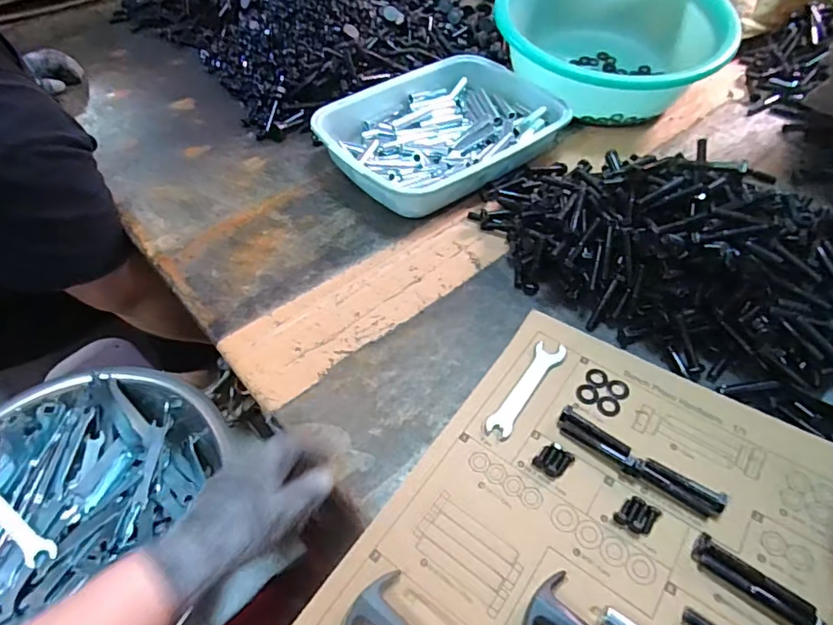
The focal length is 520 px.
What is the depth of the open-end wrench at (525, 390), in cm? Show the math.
Edge pixels: (560, 344), (498, 438)
Physical size parallel to the image plane ≈ 10.0 cm
Size in the image = √((560 − 498)² + (438 − 344)²) = 113 px
Depth = focal length × physical size ÷ size in the image = 520 × 10.0 ÷ 113 = 46.0 cm
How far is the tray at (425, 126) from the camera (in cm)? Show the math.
Edge pixels: (345, 175), (532, 82)
Physical size parallel to the image plane ≈ 30.1 cm
Size in the image = √((532 − 345)² + (175 − 82)²) = 209 px
Depth = focal length × physical size ÷ size in the image = 520 × 30.1 ÷ 209 = 74.9 cm
